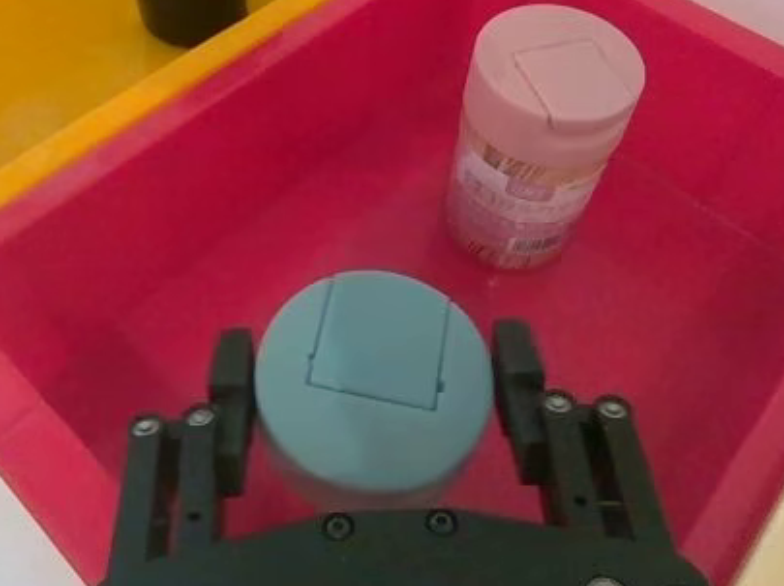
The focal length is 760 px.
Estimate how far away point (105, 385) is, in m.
0.24
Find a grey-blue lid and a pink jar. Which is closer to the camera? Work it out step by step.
Grey-blue lid: at (372, 376), depth ≈ 15.9 cm
Pink jar: at (558, 76), depth ≈ 21.1 cm
Compare the depths: 15.9 < 21.1
Closer: grey-blue lid
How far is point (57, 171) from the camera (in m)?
0.20
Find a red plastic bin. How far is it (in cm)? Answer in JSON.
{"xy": [721, 279], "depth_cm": 26.6}
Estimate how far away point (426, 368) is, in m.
0.16
